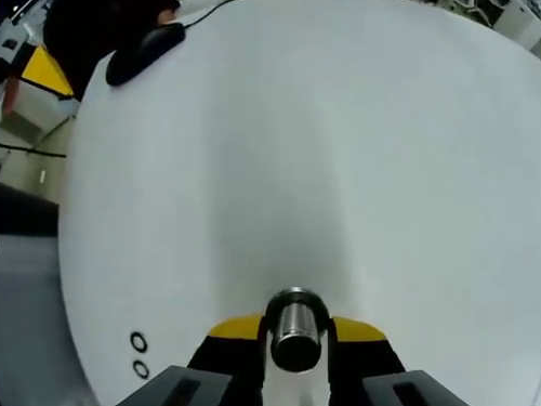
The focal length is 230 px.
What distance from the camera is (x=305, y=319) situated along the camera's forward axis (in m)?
0.092

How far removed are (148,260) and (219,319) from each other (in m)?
0.069

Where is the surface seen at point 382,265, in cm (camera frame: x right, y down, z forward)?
(7.2, 4.0, 13.2)

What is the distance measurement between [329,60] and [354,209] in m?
0.139

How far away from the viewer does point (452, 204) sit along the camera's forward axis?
134mm

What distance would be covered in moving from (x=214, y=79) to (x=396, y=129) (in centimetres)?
16.0

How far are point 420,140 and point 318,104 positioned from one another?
0.280ft

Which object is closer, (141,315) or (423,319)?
(423,319)

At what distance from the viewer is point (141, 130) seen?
0.181 meters

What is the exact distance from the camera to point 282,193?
0.151m

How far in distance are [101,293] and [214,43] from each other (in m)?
0.266

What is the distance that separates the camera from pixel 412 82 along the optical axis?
0.162m

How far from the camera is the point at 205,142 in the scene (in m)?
0.167

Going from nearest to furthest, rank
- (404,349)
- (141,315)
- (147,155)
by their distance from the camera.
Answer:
(404,349) → (141,315) → (147,155)

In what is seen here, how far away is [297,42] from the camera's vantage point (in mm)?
184

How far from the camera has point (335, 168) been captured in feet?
0.493

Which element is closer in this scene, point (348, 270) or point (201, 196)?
point (348, 270)

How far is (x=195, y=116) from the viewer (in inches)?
6.87

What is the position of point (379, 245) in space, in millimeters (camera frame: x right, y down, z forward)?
(70, 27, 135)

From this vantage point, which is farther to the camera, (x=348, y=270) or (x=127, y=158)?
(x=127, y=158)

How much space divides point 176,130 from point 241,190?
81 mm

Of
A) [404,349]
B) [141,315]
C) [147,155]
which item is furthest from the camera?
[147,155]

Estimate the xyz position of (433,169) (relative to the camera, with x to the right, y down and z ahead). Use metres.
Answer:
(0.123, -0.028, 0.142)
